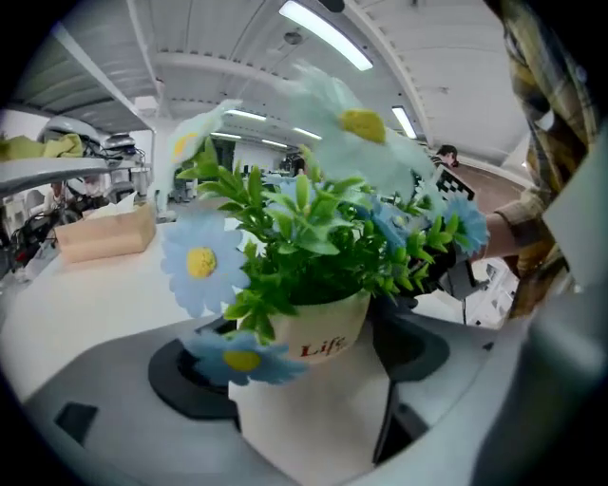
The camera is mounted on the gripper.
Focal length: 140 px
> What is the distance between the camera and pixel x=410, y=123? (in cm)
195.1 cm
